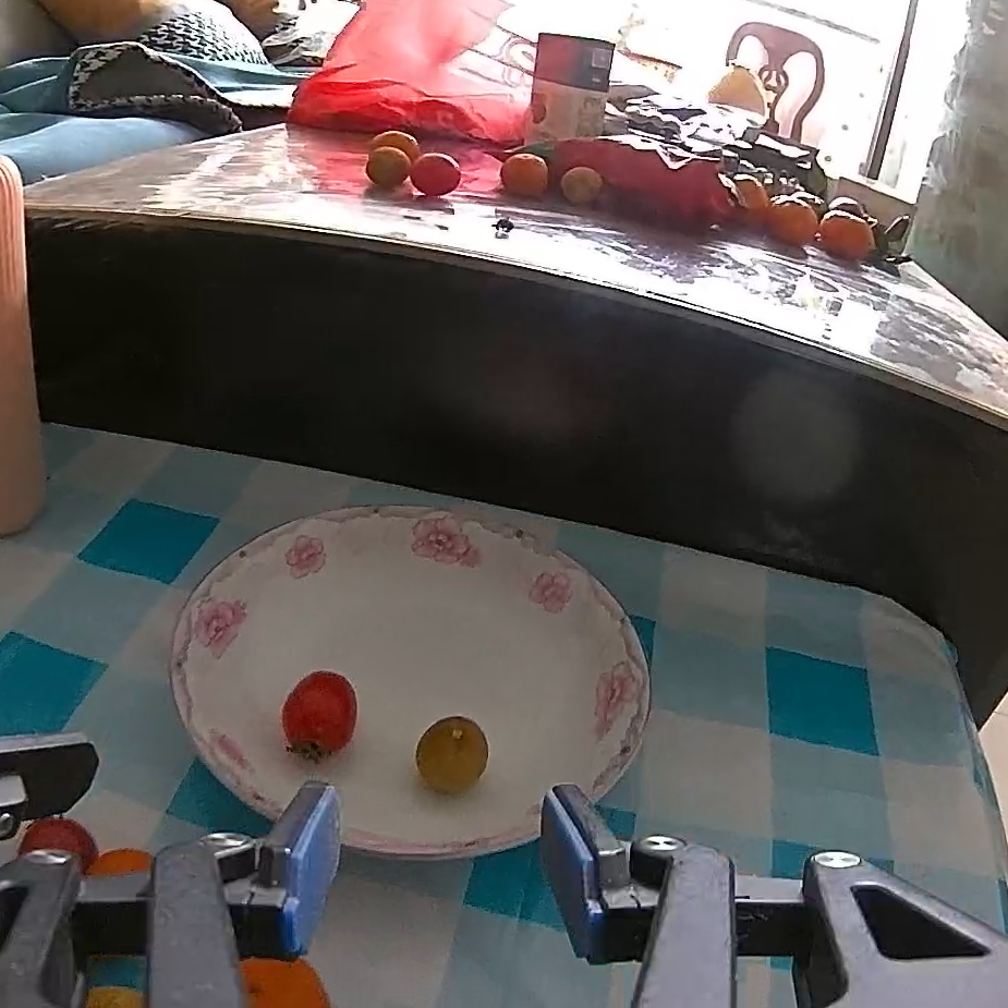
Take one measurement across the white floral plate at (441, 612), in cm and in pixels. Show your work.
Physical size ≈ 17.5 cm
Edges: (175, 635), (642, 729)
Size in pixels = sqrt((642 - 175)^2 + (729 - 635)^2) = 476 px
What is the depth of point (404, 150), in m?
0.44
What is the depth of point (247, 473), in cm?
42.6
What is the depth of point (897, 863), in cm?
27.6
